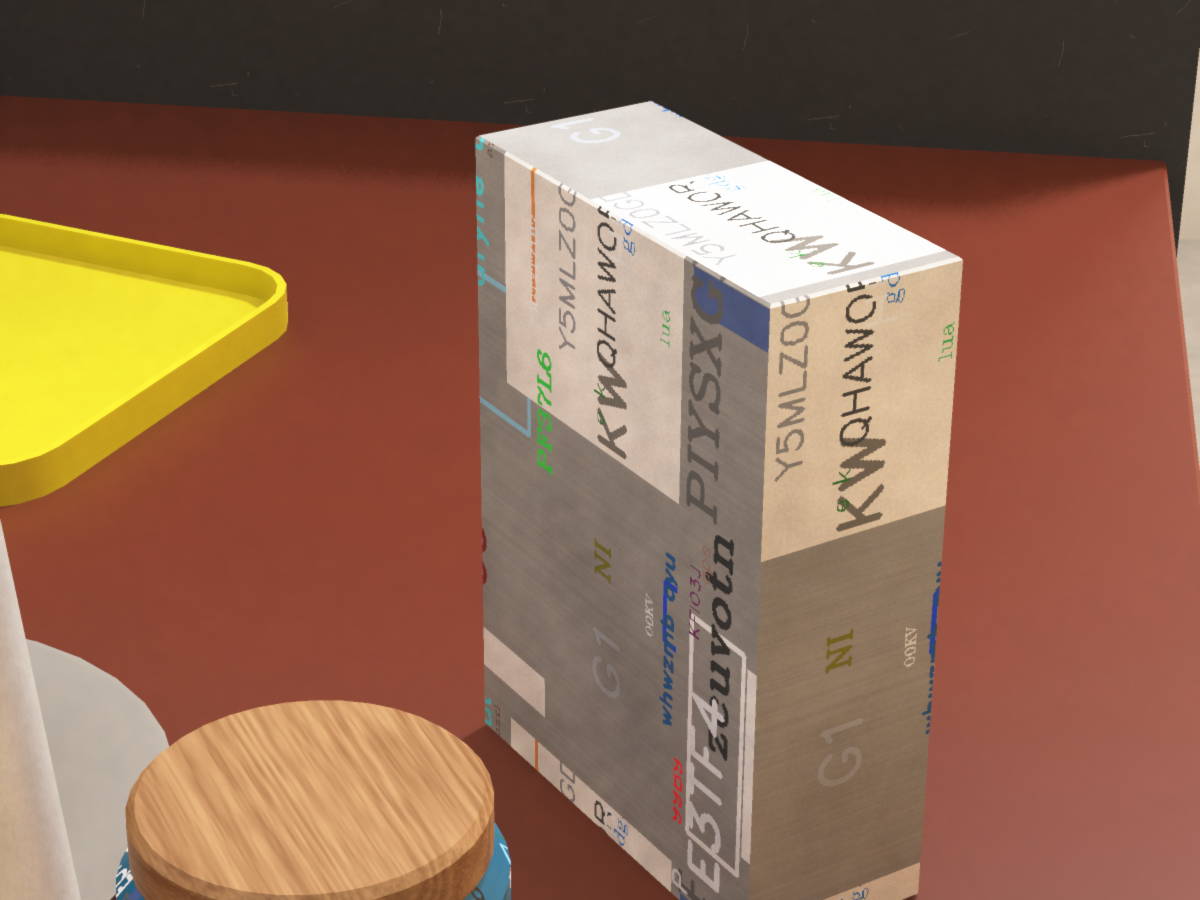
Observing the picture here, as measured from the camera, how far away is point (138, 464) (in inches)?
39.58

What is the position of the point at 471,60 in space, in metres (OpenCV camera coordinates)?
(-0.066, -0.199, 1.346)

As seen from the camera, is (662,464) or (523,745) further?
(523,745)

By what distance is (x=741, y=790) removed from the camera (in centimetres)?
71.0

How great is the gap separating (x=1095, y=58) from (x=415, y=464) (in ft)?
1.544

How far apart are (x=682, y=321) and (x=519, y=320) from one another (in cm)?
8.8

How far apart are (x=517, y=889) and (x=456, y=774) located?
0.657ft

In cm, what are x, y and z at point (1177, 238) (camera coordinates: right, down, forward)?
(29.1, -10.7, 133.0)

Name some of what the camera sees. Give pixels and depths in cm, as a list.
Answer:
- box (712, 502): 68.8 cm

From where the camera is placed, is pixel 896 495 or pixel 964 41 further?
pixel 964 41

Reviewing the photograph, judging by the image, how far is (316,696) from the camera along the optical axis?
2.807 ft

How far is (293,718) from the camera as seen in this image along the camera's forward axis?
58.9cm

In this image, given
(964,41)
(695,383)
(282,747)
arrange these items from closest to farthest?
(282,747) → (695,383) → (964,41)

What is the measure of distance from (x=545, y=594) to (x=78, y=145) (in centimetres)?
62.8

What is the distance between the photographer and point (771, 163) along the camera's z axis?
0.733 meters

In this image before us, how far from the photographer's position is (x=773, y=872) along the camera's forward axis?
0.722m

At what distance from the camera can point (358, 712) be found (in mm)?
592

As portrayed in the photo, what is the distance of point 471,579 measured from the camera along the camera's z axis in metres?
0.926
